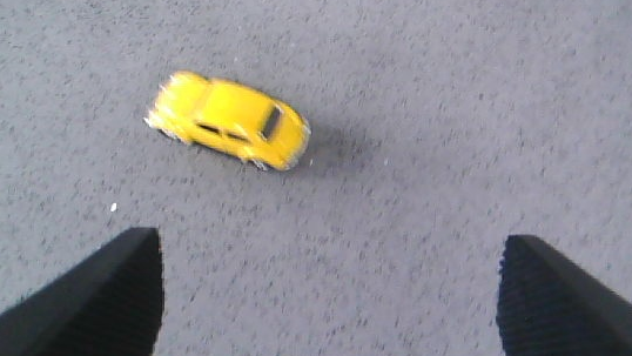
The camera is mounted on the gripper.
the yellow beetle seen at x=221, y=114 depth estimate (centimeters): 34
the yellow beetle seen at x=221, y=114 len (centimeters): 10
